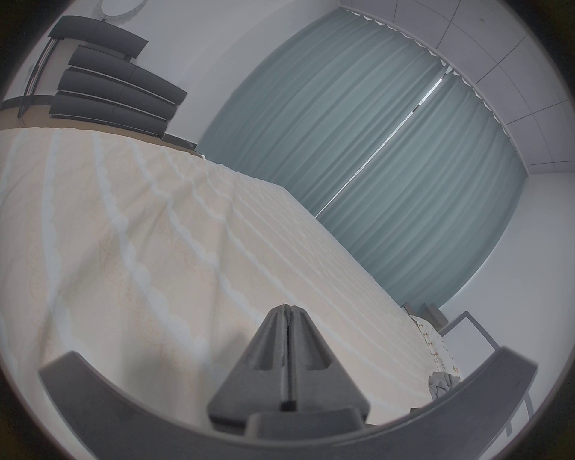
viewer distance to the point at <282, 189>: 39.3 in
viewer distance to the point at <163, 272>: 4.6 in
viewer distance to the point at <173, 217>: 6.8 in
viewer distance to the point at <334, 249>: 29.0 in
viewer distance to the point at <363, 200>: 48.1 in
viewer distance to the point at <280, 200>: 27.6 in
